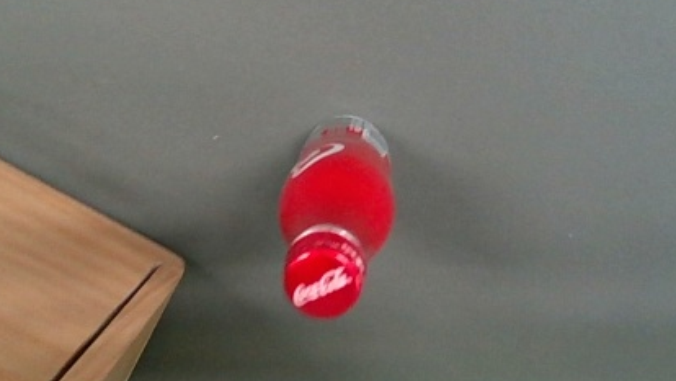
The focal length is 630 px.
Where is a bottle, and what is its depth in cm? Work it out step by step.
Pixel: (337, 197)
Opposite edges: (280, 217), (392, 217)
Size in pixels = 392 − 280 = 112 px
True size ≈ 5.0 cm
Depth = focal length × true size ÷ size in pixels = 630 × 5.0 ÷ 112 = 28.1 cm
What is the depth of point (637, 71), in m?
0.36
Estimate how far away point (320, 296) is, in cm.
21.0
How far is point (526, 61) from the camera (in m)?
0.37
